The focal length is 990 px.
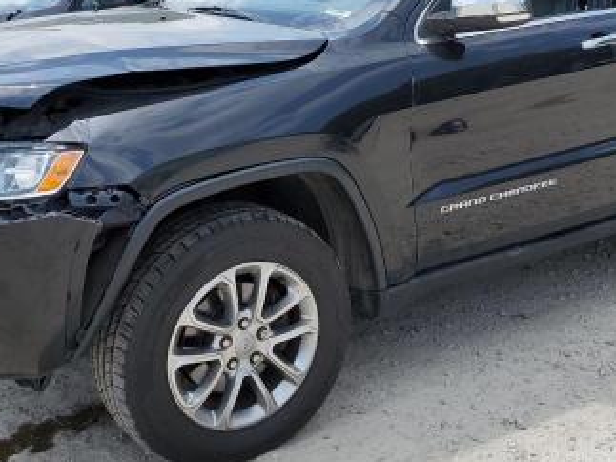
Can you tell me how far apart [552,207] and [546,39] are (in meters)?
0.67

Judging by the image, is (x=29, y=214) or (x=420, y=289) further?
(x=420, y=289)

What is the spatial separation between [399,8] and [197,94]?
2.82ft

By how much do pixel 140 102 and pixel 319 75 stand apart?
607 millimetres

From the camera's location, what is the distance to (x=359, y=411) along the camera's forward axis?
360 centimetres

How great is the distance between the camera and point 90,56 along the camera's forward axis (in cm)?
301

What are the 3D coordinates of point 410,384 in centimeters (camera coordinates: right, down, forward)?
(39, 58, 379)

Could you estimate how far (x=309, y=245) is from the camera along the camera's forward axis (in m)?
3.21

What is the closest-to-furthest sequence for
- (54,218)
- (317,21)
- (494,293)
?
(54,218) → (317,21) → (494,293)

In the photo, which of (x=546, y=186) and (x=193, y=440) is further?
(x=546, y=186)

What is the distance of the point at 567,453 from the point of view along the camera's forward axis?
3262 mm

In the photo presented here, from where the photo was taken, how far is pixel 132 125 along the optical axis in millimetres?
2896

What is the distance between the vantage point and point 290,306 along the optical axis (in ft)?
10.6

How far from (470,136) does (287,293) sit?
0.90 meters

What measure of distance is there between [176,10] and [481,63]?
1328mm

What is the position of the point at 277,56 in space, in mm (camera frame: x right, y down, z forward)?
(-99, -568, 3185)

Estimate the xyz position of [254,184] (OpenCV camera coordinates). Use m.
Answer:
(-0.18, -0.16, 3.28)

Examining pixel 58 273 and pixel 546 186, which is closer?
pixel 58 273

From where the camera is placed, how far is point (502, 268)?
381 cm

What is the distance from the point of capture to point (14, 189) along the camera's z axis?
2834mm

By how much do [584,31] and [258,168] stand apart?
1593 mm

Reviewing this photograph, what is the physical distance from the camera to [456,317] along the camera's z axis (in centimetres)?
437

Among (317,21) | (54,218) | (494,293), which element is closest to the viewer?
(54,218)
